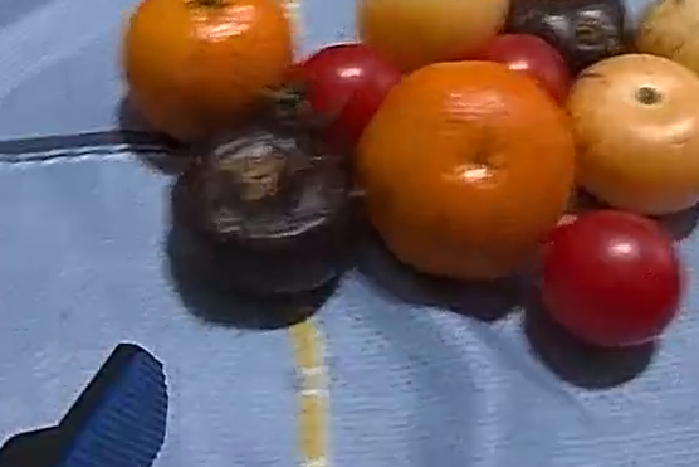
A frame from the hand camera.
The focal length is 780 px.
Prompt: Starting at the red tomato at (611, 281) in the picture, which horizontal direction leads toward the orange at (464, 161), right or left?
[a] right
[b] left
Response: b

Prompt: To widen the gap between the red tomato at (611, 281) and the orange at (464, 161) by nudging only the orange at (464, 161), which side of the orange at (464, 161) do you touch, right or left, in the camera's view?
[a] left
[b] right
Response: b

